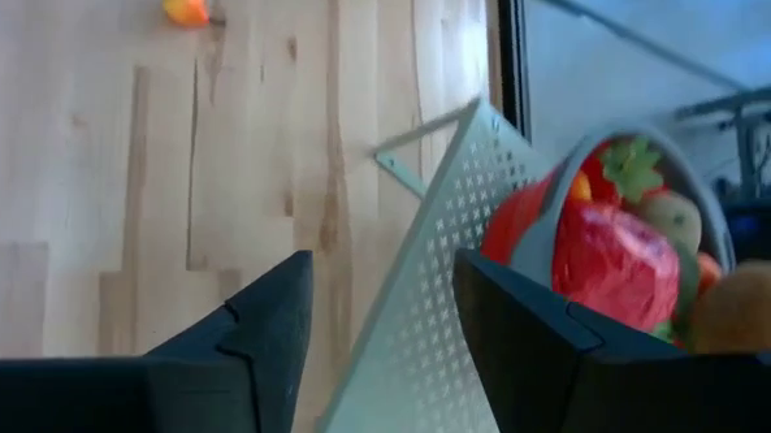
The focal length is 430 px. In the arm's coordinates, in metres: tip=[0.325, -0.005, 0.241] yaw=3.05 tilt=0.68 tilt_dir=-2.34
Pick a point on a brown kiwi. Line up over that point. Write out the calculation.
Brown kiwi: pixel (732, 311)
Where the gripper would land: (220, 268)
Offset right in the image ~ 0.252 m
Offset up in the image ~ -0.025 m
Image right, in the arm's axes = (cos(yaw), sin(yaw)) = (cos(3.05), sin(3.05)) = (-0.996, 0.091)
Image up, in the arm's axes = (-sin(yaw), cos(yaw)) = (-0.091, -0.996)
Move = offset right * image right + offset up * image up = 0.252 * (-0.996, 0.091) + (-0.025) * (-0.091, -0.996) = (-0.249, 0.048) m
Goal = tip + move = (0.325, -0.005) + (-0.249, 0.048) = (0.076, 0.043) m
Length of the move = sqrt((-0.249)**2 + 0.048**2) = 0.254 m
Lined up already (within 0.02 m)? 0.254 >= 0.02, so no
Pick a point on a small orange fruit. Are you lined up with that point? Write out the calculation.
Small orange fruit: pixel (182, 0)
Where the gripper would land: (220, 268)
Offset right in the image ~ -0.042 m
Offset up in the image ~ 0.199 m
Image right, in the arm's axes = (cos(yaw), sin(yaw)) = (cos(3.05), sin(3.05)) = (-0.996, 0.091)
Image up, in the arm's axes = (-sin(yaw), cos(yaw)) = (-0.091, -0.996)
Move = offset right * image right + offset up * image up = -0.042 * (-0.996, 0.091) + 0.199 * (-0.091, -0.996) = (0.024, -0.202) m
Goal = tip + move = (0.325, -0.005) + (0.024, -0.202) = (0.349, -0.207) m
Length of the move = sqrt(0.024**2 + (-0.202)**2) = 0.203 m
Lined up (within 0.02 m)? 0.203 >= 0.02, so no
